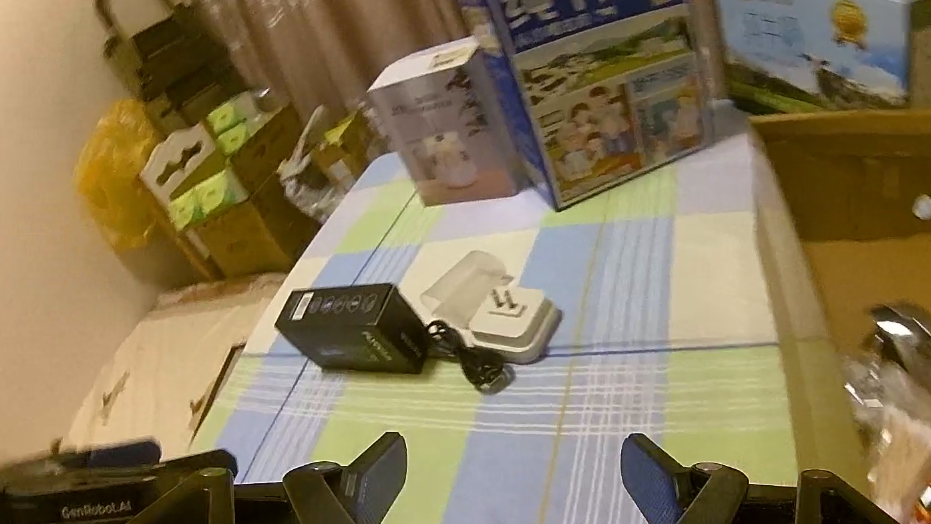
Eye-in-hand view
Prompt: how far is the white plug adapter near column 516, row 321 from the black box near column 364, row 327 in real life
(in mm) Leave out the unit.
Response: 124

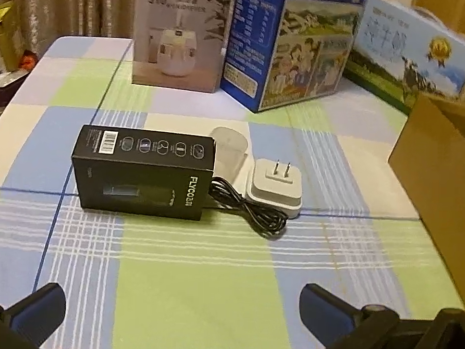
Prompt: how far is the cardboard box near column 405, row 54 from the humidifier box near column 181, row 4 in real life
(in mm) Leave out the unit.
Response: 454

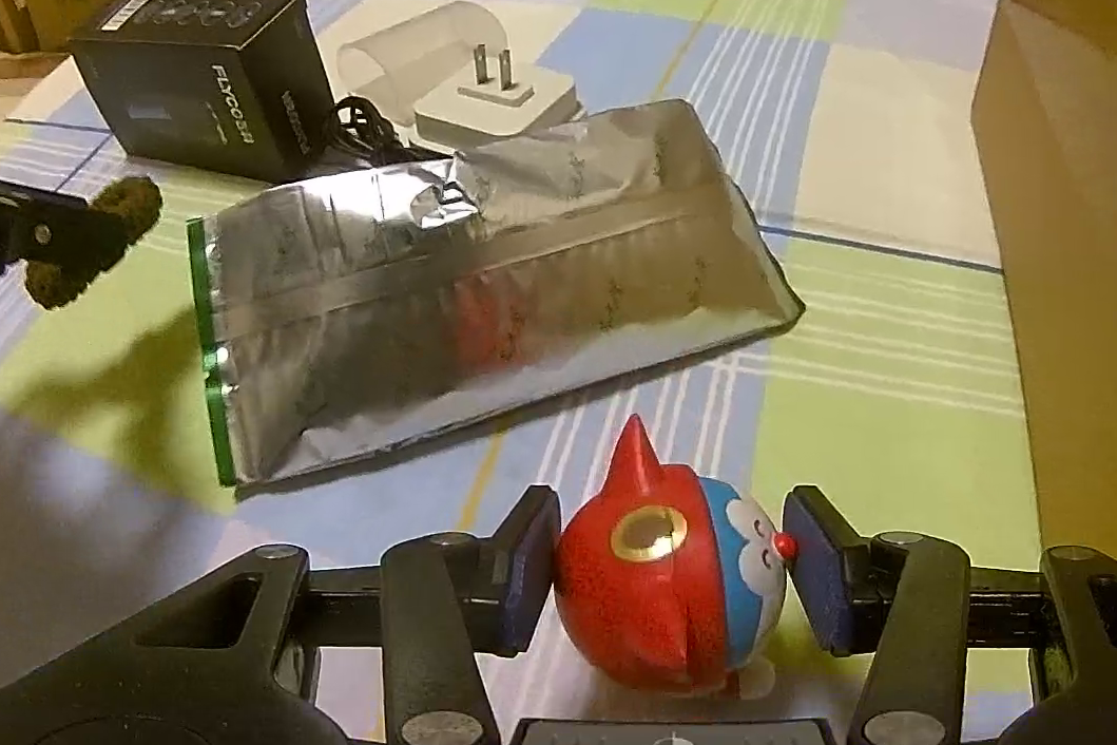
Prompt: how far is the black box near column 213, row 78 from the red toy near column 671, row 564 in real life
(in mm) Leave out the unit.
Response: 284

